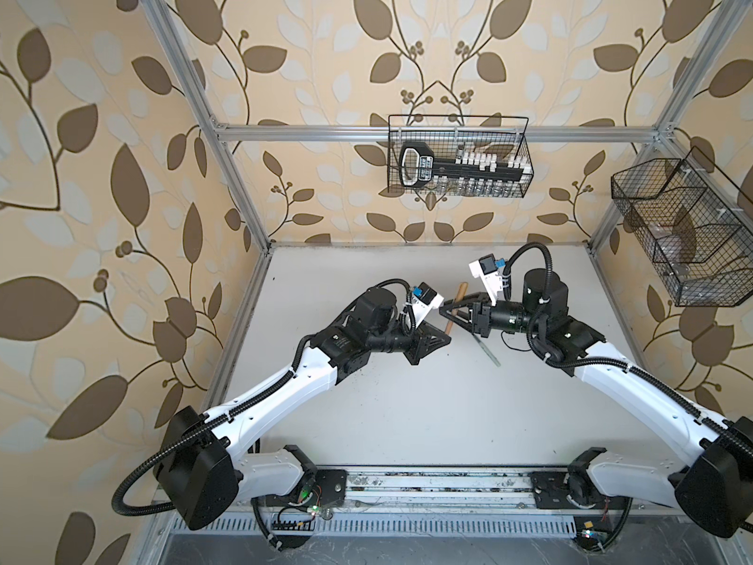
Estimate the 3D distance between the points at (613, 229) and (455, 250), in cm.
53.2
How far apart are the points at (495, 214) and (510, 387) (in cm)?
56.8
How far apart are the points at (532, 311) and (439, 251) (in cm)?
66.1
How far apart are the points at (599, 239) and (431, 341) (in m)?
0.831
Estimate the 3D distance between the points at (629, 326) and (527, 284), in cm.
70.5
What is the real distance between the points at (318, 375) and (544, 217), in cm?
95.1
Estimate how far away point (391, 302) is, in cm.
58.2
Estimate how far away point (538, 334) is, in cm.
58.6
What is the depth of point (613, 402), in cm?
51.2
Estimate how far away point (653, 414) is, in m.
0.456
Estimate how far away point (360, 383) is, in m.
0.912
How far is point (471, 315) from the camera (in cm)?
64.1
